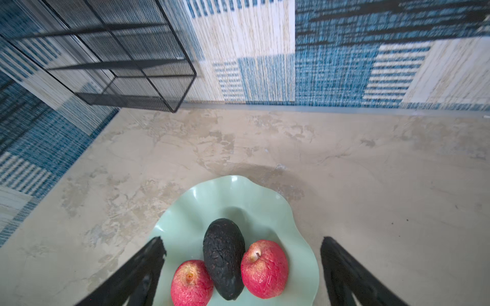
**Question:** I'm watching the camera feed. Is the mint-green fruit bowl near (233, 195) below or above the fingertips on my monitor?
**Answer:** above

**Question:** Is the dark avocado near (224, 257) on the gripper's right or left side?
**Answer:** left

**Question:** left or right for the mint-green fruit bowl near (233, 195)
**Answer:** left

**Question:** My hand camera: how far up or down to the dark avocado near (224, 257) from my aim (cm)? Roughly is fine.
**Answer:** down by 12

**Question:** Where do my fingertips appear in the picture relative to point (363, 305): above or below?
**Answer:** above

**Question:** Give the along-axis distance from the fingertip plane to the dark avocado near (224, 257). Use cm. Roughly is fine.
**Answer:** 8

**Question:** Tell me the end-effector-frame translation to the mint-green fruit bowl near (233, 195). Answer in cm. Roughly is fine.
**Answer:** left by 1, down by 10 and forward by 15

